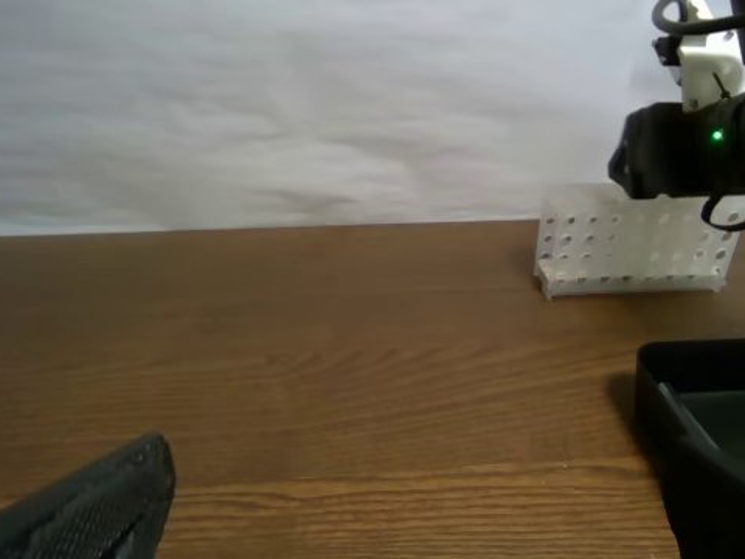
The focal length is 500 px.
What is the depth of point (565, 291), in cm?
48.6
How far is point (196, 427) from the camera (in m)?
0.338
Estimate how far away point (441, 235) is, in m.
0.608
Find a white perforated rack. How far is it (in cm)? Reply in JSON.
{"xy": [620, 246], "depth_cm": 46.7}
